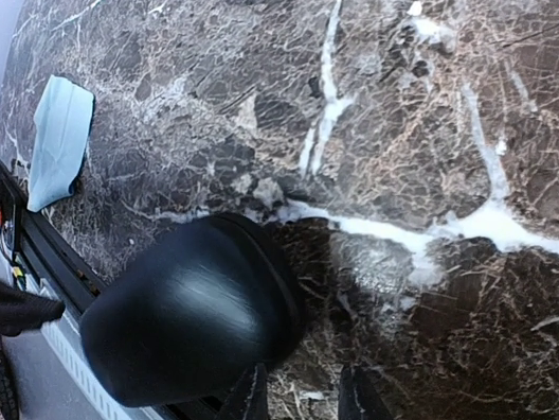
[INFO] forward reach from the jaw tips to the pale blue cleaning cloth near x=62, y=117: 19.6 cm.
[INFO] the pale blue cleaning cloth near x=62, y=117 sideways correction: Left 20.1 cm.
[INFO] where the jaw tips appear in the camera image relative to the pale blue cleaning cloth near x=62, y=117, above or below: Below.
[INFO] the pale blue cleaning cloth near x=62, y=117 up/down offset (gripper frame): Up 3.9 cm.
